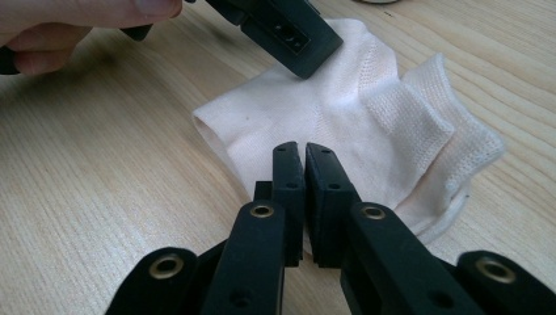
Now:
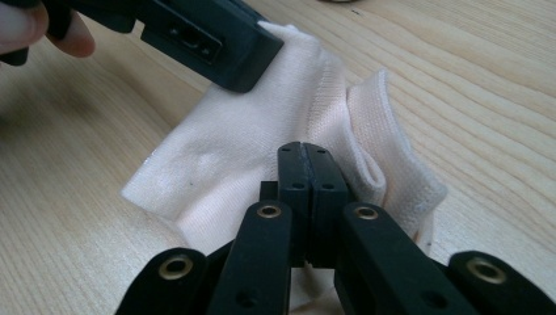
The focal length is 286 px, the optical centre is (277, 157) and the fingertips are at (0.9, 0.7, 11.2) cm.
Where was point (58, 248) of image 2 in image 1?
[101, 207]
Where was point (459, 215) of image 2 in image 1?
[486, 201]
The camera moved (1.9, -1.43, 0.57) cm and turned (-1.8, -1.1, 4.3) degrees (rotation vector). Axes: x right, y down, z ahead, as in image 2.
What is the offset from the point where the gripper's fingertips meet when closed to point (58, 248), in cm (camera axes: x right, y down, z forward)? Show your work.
Same point in image 1: (101, 207)
Lens distortion: small
Corrected for the turn = (101, 207) rotated by (1.8, 1.1, -4.3) degrees = (113, 210)
Disparity in x = 113 - 58 = 55 px
Pixels from centre = 113 - 277 = -164 px
Depth = (focal length * move right - pixels from centre * move ahead) / disparity = (286 * 1.9 - (-164) * 0.57) / 55 = (543.4 - (-93.48)) / 55 = 636.88 / 55 = 11.6 cm
Right of the camera: about -9.0 cm
Down from the camera: about 3.8 cm
From the fingertips = (right, down, depth) - fingertips = (-9.0, 3.8, 11.6) - (0.9, 0.7, 11.2) = (-9.9, 3.1, 0.4) cm
Would the fingertips close on that exact spot? no
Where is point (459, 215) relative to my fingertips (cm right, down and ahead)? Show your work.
Same point in image 1: (486, 201)
Lens distortion: small
Corrected for the turn = (486, 201) rotated by (1.8, 1.1, -4.3) degrees = (496, 176)
Disparity in y = 176 - 215 = -39 px
Pixels from centre = 176 - 157 = 19 px
Depth = (focal length * move down - pixels from centre * move ahead) / disparity = (286 * (-1.43) - 19 * 0.57) / (-39) = (-408.98 - 10.83) / (-39) = -419.81 / (-39) = 10.8 cm
Right of the camera = (x - centre x) * depth / focal length = (459 - 277) * 10.8 / 286 = 6.9 cm
Down from the camera = (y - centre y) * depth / focal length = (215 - 157) * 10.8 / 286 = 2.2 cm
From the fingertips = (right, down, depth) - fingertips = (6.9, 2.2, 10.8) - (0.9, 0.7, 11.2) = (6.0, 1.5, -0.4) cm
Would the fingertips close on that exact spot? no
